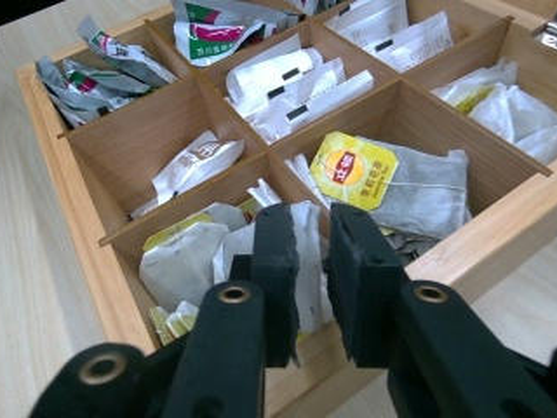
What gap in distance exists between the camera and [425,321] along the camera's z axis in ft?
0.20

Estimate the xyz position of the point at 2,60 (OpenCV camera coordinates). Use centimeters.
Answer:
(-27.4, -14.8, 37.1)

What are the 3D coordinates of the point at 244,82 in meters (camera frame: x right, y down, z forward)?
(-0.017, -0.065, 0.194)

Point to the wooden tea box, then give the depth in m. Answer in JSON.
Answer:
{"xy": [517, 218], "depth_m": 0.120}

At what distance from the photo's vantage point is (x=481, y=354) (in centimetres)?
5.5

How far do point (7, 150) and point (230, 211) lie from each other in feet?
0.79

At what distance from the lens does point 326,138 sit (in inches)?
6.29

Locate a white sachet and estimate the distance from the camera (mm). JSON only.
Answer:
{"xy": [310, 253], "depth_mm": 93}

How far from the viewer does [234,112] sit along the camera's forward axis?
0.539 ft

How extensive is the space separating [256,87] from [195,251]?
3.68 inches

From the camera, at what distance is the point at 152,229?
0.14m

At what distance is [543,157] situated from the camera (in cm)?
14.7

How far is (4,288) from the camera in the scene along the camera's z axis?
0.22 m

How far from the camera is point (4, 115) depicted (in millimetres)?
315

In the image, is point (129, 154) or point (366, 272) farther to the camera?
point (129, 154)

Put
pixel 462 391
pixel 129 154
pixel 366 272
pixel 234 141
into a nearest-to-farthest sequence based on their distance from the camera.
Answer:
1. pixel 462 391
2. pixel 366 272
3. pixel 234 141
4. pixel 129 154

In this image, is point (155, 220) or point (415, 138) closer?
point (155, 220)

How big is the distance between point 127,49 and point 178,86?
50mm

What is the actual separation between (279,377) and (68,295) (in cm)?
16.7
